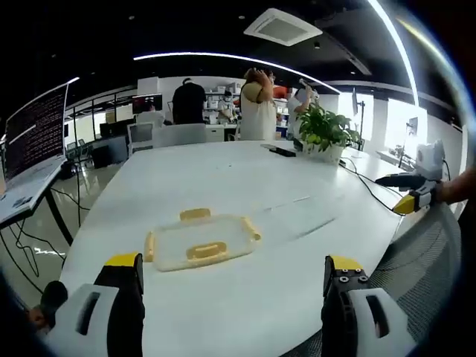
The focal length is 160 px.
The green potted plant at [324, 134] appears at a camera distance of 72 cm.
